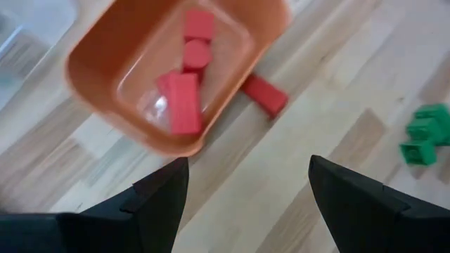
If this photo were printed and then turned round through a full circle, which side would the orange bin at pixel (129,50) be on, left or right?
left
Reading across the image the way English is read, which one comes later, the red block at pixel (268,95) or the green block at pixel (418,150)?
the green block
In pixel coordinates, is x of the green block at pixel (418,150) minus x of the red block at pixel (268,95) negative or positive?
positive
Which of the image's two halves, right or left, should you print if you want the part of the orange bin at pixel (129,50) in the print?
left
